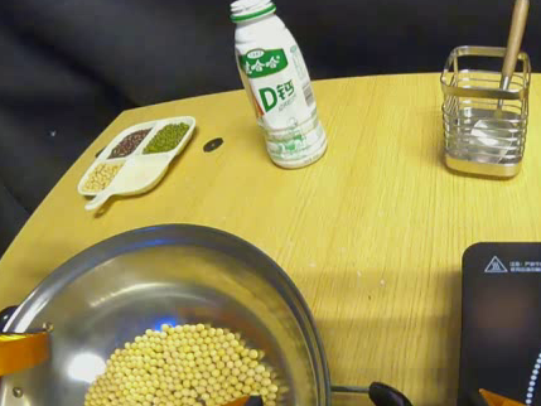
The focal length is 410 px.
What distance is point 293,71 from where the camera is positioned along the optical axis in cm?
36.3

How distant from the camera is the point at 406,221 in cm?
33.3

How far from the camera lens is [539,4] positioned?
0.459 metres

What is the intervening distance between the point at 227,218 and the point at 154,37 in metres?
0.438

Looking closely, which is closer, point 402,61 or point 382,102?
point 382,102

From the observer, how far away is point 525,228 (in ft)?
0.925

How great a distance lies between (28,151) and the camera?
2.443 feet

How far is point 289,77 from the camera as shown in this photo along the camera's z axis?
14.29 inches

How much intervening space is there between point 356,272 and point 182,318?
5.52 inches

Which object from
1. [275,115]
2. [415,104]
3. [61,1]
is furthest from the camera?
[61,1]

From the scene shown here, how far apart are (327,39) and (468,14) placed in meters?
0.236

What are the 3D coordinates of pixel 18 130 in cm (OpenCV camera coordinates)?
(-52.5, -17.1, 70.3)

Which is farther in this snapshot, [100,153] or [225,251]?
[100,153]

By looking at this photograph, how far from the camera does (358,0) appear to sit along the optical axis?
55.8cm

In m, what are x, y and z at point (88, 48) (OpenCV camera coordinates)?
(-0.338, -0.310, 0.629)

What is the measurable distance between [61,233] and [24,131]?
1.231 feet

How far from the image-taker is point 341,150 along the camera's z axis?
44.3cm

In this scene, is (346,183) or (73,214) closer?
(346,183)

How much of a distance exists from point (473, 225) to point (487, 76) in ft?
0.599

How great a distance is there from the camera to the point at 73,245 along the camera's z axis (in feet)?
1.521

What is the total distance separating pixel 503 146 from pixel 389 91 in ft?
0.798

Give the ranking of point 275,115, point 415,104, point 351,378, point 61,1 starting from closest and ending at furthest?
point 351,378 → point 275,115 → point 415,104 → point 61,1

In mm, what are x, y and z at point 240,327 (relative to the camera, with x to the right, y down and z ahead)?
(-22, 91, 254)
